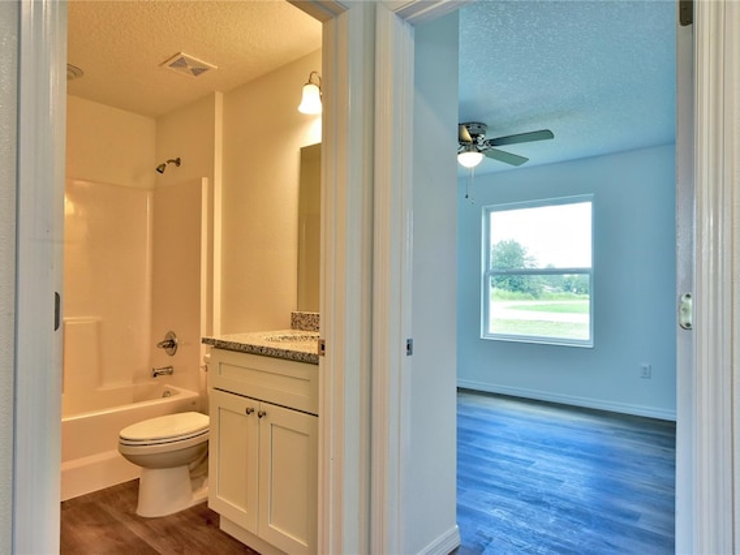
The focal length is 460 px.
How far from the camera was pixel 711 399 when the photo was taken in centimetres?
94

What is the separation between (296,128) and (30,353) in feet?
6.63

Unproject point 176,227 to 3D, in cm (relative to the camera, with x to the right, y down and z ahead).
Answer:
(-137, -36, 322)

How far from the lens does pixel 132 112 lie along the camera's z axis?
10.9 feet

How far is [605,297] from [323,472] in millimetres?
3736

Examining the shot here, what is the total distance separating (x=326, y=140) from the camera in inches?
59.7

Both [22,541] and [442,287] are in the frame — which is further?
[442,287]

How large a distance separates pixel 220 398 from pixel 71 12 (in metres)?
1.95

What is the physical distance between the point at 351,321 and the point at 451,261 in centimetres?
69

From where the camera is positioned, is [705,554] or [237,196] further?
[237,196]

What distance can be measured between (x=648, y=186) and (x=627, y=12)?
2.43 m

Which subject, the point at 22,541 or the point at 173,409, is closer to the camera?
the point at 22,541

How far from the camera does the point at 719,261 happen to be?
94 centimetres

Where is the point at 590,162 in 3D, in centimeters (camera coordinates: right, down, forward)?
(212, -111, 442)

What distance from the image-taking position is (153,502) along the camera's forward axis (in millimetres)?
2284

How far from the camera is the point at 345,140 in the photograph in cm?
149

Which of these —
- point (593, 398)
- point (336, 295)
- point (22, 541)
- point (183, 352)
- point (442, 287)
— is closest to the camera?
point (22, 541)

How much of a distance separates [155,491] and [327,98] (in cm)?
208

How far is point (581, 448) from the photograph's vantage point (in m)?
3.29

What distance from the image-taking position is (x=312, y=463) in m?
1.68

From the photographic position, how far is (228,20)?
217cm

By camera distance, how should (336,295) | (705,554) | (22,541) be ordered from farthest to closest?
(336,295)
(705,554)
(22,541)

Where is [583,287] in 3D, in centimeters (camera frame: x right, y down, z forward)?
(210, 10, 454)
